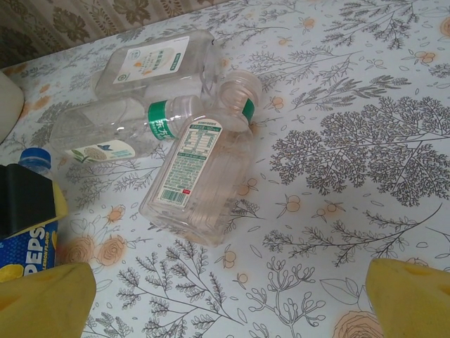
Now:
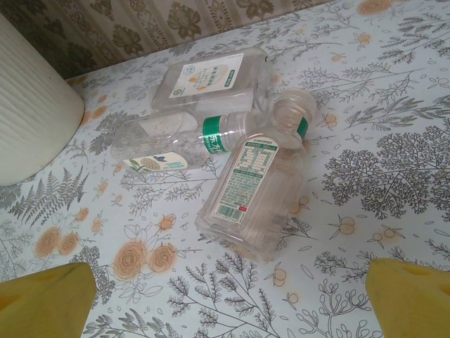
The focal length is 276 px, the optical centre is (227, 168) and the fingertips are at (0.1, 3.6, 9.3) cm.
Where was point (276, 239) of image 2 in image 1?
[225, 222]
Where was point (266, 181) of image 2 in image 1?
[211, 163]
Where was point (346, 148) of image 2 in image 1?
[293, 128]
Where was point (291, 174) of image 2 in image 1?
[238, 156]
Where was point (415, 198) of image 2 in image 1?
[355, 173]
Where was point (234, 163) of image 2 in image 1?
[178, 146]
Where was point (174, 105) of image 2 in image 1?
[118, 92]
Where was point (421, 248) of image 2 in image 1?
[359, 220]
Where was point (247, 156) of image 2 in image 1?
[191, 139]
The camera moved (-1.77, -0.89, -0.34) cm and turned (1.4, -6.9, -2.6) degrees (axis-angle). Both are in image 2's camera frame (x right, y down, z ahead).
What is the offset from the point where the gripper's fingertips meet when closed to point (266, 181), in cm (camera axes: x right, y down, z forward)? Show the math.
In image 1: (211, 163)
Lens distortion: small
Without the rotation = (211, 163) rotated by (-1.4, 6.9, 2.6) degrees = (244, 170)
Disparity in x = 244 − 266 = -22 px
Pixels from centre = 244 − 227 = 17 px
Depth = (focal length × move right − pixels from centre × move ahead) ÷ disparity = (276 × (-1.77) − 17 × (-0.34)) ÷ (-22) = (-488.52 − (-5.78)) ÷ (-22) = -482.74 ÷ (-22) = 21.9 cm
Right of the camera = (x − centre x) × depth ÷ focal length = (266 − 227) × 21.9 ÷ 276 = 3.1 cm
Down from the camera = (y − centre y) × depth ÷ focal length = (181 − 168) × 21.9 ÷ 276 = 1.0 cm
From the fingertips = (right, down, depth) − fingertips = (3.1, 1.0, 21.9) − (0.1, 3.6, 9.3) = (3.0, -2.6, 12.6) cm
Between the fingers? no
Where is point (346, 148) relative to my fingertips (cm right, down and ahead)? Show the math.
In image 1: (293, 128)
Lens distortion: small, but the parallax is too slight for a reliable depth
Estimated depth ≈ 26.3 cm
Right of the camera ≈ 11.5 cm
Down from the camera ≈ -2.0 cm
From the fingertips = (right, down, depth) − fingertips = (11.5, -2.0, 26.3) − (0.1, 3.6, 9.3) = (11.4, -5.6, 17.0) cm
Between the fingers? no
